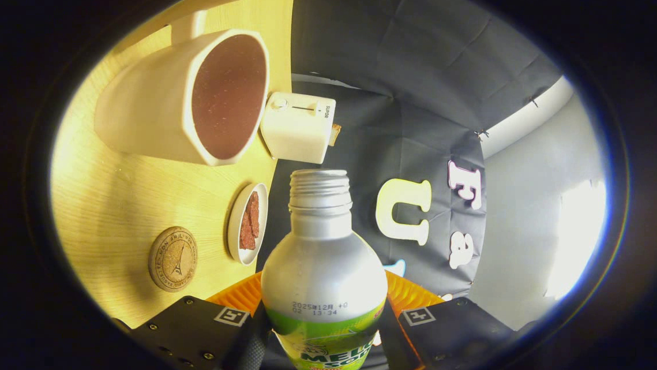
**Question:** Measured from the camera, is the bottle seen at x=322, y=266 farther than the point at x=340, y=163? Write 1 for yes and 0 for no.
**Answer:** 0

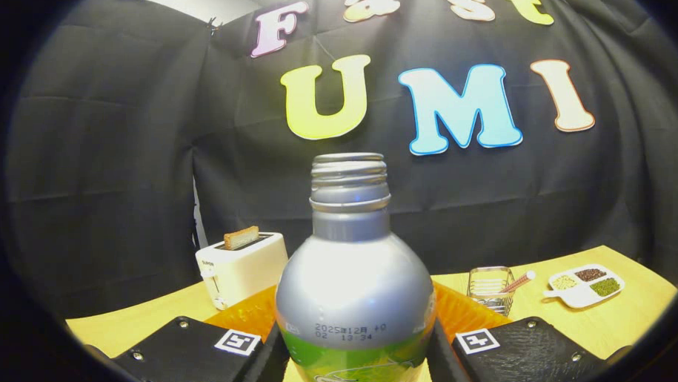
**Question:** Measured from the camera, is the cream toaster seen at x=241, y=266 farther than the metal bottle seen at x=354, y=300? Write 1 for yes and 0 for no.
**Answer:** 1

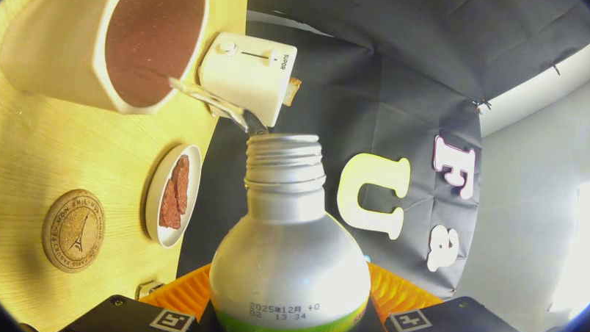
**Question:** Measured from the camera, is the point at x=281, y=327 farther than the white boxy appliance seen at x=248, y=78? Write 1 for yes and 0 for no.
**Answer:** 0

